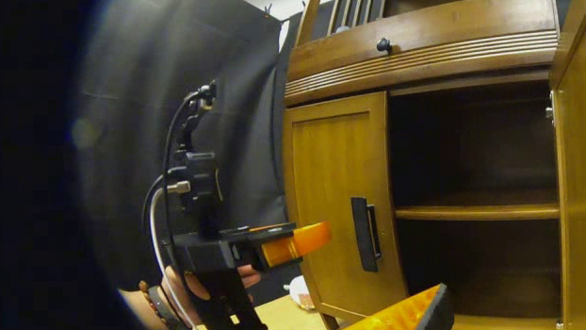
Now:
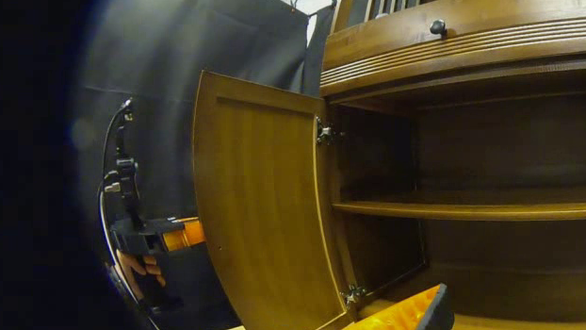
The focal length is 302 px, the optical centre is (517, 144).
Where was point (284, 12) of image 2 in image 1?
[257, 18]
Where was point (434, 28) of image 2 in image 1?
[381, 45]
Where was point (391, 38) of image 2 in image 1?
[346, 52]
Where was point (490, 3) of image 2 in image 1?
[434, 19]
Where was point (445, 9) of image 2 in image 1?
[395, 25]
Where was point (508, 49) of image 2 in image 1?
[449, 64]
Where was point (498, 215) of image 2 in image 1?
[436, 215]
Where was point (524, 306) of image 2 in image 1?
[476, 303]
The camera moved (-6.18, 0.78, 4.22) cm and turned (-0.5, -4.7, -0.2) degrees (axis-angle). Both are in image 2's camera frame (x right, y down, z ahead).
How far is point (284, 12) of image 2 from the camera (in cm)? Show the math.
Match in image 1: (257, 18)
Lens distortion: too large to triangulate
Depth by eye ≈ 95.6 cm
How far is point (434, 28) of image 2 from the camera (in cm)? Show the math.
Match in image 1: (381, 45)
Lens distortion: too large to triangulate
Depth by eye ≈ 40.8 cm
